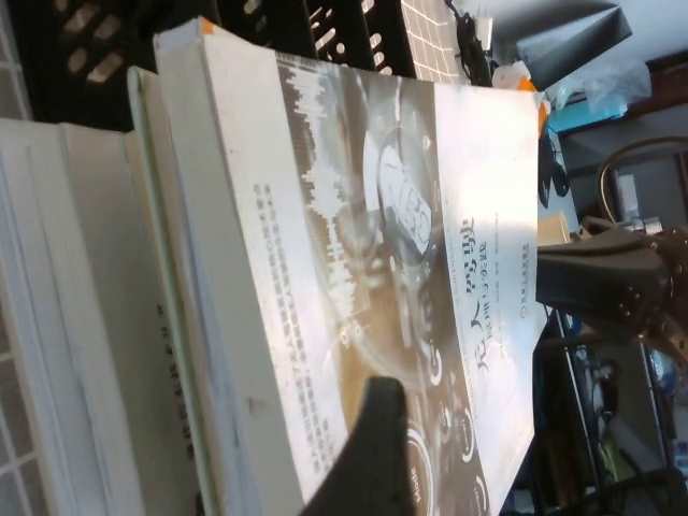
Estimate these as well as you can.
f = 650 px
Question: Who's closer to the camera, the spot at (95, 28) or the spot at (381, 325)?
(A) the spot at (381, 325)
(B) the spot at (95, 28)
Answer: A

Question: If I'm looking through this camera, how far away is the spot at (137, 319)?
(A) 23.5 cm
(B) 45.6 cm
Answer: A

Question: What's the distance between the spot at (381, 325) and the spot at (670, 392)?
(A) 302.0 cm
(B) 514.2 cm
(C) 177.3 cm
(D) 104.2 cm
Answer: A

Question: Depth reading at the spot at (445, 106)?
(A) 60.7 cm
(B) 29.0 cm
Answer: B

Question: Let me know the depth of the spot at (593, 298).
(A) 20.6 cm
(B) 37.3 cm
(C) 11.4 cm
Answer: B

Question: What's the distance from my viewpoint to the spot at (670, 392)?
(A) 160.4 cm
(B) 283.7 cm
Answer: B

